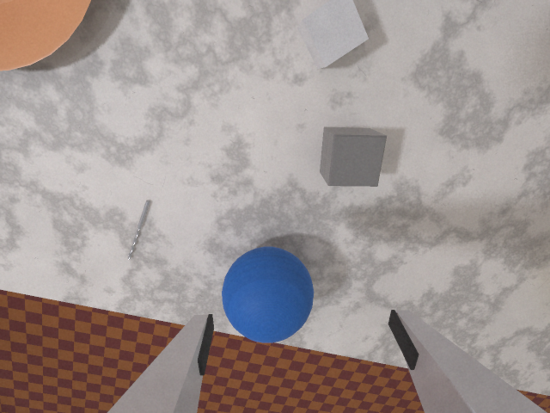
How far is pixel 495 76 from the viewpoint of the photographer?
0.613 ft

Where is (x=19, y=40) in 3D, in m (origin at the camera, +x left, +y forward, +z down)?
(0.141, 0.158, -0.091)

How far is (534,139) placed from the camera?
205 mm

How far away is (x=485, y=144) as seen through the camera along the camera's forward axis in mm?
205

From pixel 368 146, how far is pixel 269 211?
8.7cm

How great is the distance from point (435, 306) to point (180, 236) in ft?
0.781

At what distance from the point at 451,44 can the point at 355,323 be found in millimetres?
234

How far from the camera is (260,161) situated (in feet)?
0.669

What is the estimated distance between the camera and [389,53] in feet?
0.589

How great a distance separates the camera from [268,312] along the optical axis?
17.6 cm

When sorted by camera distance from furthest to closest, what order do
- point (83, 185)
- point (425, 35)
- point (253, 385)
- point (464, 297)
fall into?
1. point (253, 385)
2. point (464, 297)
3. point (83, 185)
4. point (425, 35)

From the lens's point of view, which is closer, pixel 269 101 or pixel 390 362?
pixel 269 101

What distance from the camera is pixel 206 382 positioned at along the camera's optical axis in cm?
121.5

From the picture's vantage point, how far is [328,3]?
14.6cm

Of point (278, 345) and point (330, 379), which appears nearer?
point (278, 345)

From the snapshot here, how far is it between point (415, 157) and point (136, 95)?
19.6 cm

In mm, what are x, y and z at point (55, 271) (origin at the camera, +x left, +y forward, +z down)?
(181, 235, 53)
